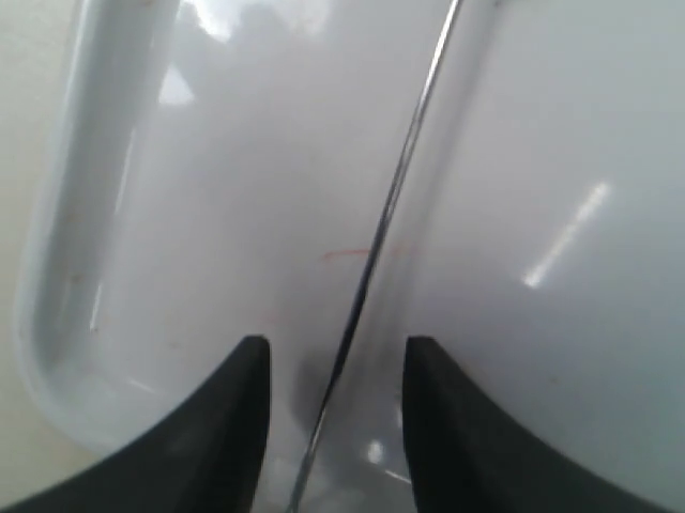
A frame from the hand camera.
- What's the camera's distance to the spot at pixel (x=230, y=324) (inches)? Round it. Leave out the unit.
= 5
- How far is the spot at pixel (x=245, y=66) from me, looking through this camera (inches)? Round it. Leave out the unit.
= 5
- Find the distance between the spot at pixel (x=171, y=310) and the camera. (Unit: inches) Round it. Leave out the unit.
= 5
- What depth would a depth sensor at the camera report for the spot at pixel (x=192, y=289) (inches)? Round it. Leave out the unit.
= 5
- Give an estimate of the distance between the spot at pixel (x=366, y=407) and the spot at pixel (x=171, y=310). (Unit: inches) Round it. Leave out the unit.
= 2
